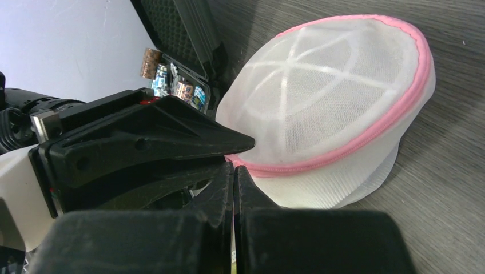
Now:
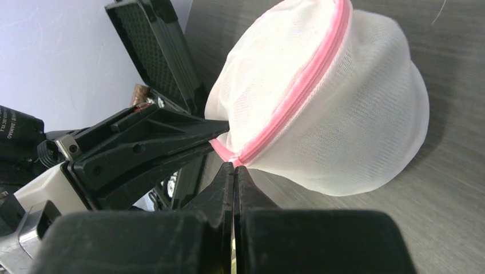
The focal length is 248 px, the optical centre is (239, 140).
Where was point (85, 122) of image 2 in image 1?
[93, 91]
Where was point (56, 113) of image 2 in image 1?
[62, 82]
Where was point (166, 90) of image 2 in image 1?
[179, 54]
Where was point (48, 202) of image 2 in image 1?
[0, 200]
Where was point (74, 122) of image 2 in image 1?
[81, 91]
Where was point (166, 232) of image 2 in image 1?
on the gripper
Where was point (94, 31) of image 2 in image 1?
out of view
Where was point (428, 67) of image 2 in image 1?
out of view
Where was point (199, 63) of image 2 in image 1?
[218, 21]
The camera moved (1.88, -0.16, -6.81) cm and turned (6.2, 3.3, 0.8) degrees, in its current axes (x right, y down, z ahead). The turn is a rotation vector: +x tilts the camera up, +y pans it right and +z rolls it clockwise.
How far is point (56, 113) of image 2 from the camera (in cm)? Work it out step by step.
Match in image 1: (62, 82)
Lens distortion: small
With the camera's turn undone = (62, 82) rotated by (-6.2, -3.3, -0.8) degrees = (43, 110)
Shift in x = 43 - 56 = -13 px
Pixels from centre = 43 - 239 = -196 px
Depth = (focal length * move right - pixels from centre * move ahead) / shift = (248 * 1.88 - (-196) * (-6.81)) / (-13) = (466.24 - 1334.76) / (-13) = -868.52 / (-13) = 66.8 cm
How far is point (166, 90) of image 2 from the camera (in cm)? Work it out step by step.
Match in image 1: (179, 54)
Lens distortion: small
With the camera's turn undone = (179, 54) rotated by (-6.2, -3.3, -0.8) degrees = (165, 83)
Shift in y = 83 - 90 = -7 px, too small to triangulate
Depth by eye ~ 58.2 cm
